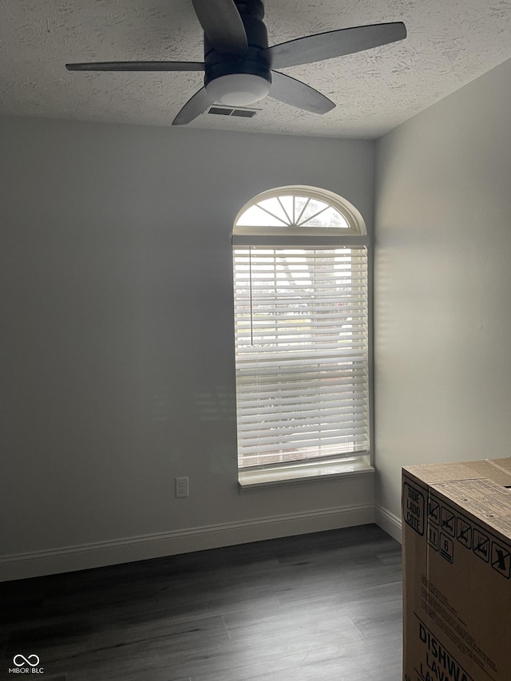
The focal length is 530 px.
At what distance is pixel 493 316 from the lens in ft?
8.16

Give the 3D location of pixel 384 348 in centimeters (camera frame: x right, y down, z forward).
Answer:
(84, 5, 346)

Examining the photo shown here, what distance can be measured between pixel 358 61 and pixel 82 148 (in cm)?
158

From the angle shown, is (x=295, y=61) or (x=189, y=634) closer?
(x=295, y=61)

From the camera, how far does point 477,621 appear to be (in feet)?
4.64

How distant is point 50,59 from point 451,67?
1736mm

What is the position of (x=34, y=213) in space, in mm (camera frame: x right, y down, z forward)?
(-1217, -700, 2918)

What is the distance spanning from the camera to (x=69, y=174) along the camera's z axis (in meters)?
2.96

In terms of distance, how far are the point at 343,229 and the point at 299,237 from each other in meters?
0.37

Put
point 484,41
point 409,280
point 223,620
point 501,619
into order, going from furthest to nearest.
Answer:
point 409,280 → point 223,620 → point 484,41 → point 501,619

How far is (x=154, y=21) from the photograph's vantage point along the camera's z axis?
192 cm

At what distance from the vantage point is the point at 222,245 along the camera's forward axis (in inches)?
128

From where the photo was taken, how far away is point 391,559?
3105 mm

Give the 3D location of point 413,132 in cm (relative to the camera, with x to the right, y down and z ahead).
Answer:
(91, -121, 306)

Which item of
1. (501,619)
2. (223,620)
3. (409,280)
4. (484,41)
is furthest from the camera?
(409,280)

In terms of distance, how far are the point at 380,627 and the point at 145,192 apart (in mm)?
2600

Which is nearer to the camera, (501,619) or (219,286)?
(501,619)

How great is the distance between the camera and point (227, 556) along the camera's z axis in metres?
3.20

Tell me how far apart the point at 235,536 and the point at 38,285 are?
1.93m

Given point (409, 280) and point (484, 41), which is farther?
point (409, 280)

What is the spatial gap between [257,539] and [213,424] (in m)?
0.81

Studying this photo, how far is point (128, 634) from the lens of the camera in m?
2.45

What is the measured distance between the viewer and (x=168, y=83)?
2.46m
